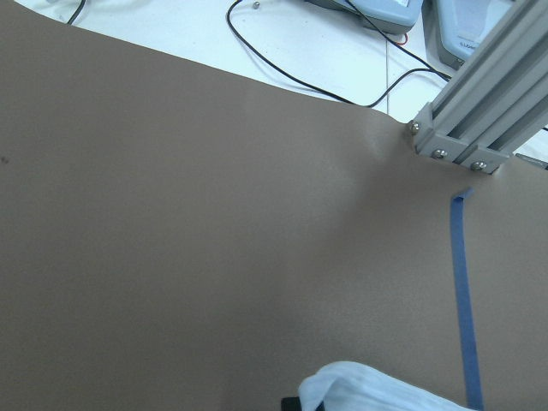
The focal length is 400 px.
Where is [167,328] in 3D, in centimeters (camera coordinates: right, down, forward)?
(-5.2, 5.8, 19.2)

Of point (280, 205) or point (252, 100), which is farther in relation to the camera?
point (252, 100)

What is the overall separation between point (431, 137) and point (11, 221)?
25.9cm

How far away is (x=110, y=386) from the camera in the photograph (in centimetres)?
17.4

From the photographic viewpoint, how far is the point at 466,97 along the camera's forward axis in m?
0.247

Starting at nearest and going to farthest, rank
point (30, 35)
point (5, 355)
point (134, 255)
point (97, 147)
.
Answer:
1. point (5, 355)
2. point (134, 255)
3. point (97, 147)
4. point (30, 35)

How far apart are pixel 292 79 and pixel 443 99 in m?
0.223

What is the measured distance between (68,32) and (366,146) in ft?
0.726

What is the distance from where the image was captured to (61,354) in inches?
6.92

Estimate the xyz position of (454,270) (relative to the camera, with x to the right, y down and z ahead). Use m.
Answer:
(0.114, 0.039, 0.252)

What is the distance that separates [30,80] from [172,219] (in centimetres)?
12.9

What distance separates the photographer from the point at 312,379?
0.179 meters

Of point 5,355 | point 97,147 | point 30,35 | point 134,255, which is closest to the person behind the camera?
point 5,355

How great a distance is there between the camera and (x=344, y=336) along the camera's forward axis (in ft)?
0.695

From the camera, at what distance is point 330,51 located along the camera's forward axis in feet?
1.659

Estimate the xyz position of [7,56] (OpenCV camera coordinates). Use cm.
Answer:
(-16.8, -9.6, 24.9)

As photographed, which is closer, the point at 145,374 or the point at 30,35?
the point at 145,374

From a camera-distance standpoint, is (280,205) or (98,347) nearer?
(98,347)

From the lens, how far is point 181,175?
23.8 centimetres

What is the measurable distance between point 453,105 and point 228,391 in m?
0.216

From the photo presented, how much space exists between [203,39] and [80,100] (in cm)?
25.1

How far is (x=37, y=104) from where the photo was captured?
23.7cm

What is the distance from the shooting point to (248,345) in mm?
198
